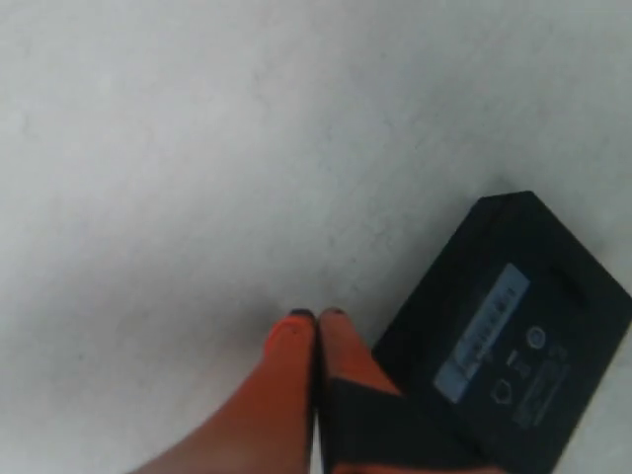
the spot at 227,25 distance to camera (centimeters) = 14
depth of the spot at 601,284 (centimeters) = 14
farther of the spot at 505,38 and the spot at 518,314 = spot at 505,38
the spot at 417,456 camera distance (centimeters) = 6
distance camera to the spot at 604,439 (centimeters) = 17
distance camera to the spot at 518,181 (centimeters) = 17
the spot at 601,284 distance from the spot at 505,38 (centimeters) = 9
